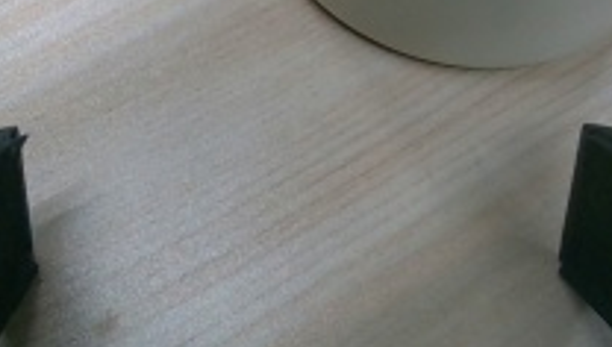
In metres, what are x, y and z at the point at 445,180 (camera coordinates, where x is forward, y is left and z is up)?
(0.111, -0.023, -0.001)

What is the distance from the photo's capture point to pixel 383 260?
0.10m

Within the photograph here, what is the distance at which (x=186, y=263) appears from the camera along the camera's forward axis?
101 mm

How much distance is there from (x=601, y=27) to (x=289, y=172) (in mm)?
62

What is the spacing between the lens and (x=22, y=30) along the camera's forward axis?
114 millimetres

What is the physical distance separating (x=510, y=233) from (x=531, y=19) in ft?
0.12

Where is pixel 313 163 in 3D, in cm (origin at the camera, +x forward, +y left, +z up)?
(11.0, -0.1, 0.2)

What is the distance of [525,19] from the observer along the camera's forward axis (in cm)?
10.6

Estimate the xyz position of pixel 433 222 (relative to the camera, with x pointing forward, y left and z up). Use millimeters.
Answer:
(108, -21, -8)

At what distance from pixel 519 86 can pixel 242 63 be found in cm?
5.1

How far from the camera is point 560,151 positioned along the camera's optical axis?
115mm

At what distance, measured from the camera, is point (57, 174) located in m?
0.10

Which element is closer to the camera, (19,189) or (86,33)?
(19,189)

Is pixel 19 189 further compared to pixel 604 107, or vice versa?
pixel 604 107

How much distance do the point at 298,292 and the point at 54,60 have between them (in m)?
0.06

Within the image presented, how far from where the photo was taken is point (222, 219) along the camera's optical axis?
105mm

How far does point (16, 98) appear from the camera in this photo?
109mm

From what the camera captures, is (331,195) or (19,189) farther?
(331,195)

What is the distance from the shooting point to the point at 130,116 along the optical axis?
4.33 inches

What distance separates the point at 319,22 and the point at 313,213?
0.126 ft
